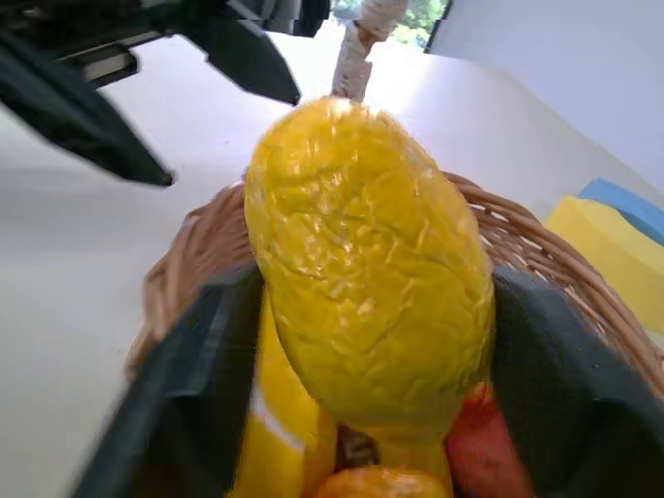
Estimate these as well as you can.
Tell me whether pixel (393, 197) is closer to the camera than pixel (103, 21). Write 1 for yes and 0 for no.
1
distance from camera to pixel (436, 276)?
7.4 cm
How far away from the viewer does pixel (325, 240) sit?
7.5 cm
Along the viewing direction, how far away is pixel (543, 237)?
19.1 cm
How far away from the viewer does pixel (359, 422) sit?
7.7 cm
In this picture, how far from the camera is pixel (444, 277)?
7.4 cm
